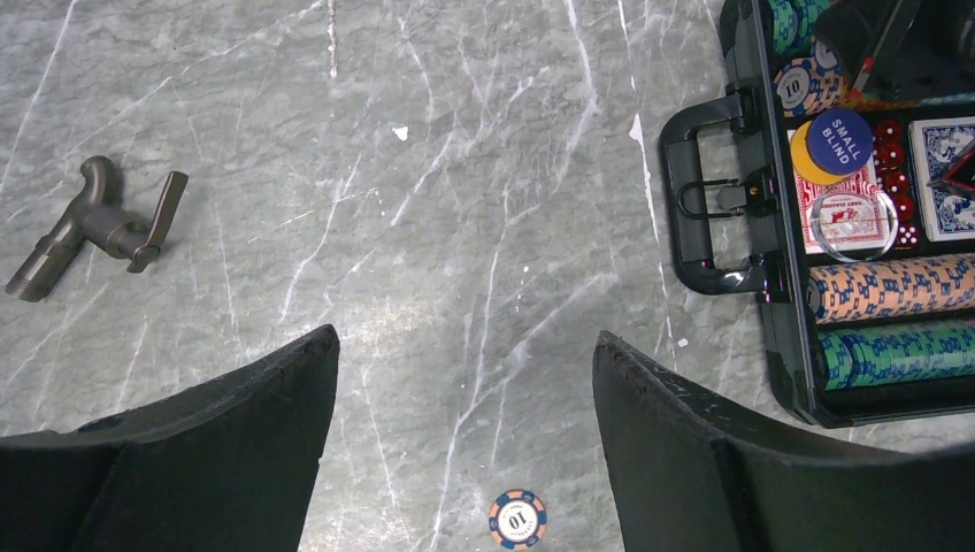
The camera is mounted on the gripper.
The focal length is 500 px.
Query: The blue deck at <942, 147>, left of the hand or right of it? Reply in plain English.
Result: The lateral correction needed for the blue deck at <942, 147> is to the right.
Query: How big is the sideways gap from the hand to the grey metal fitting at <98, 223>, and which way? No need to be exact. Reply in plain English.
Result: The TCP must translate sideways to align with the grey metal fitting at <98, 223>, by 25 cm to the left.
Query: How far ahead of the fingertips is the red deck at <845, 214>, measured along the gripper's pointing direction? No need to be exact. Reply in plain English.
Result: The along-axis distance from the fingertips to the red deck at <845, 214> works out to 18 cm.
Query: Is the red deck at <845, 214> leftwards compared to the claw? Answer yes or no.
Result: No
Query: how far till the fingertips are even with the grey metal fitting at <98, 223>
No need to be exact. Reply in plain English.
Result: Looking down the gripper's axis, the fingertips are behind the grey metal fitting at <98, 223> by 15 cm.
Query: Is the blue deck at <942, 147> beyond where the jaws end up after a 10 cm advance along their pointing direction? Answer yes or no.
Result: Yes
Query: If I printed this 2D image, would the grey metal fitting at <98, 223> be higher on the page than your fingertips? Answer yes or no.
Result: Yes.
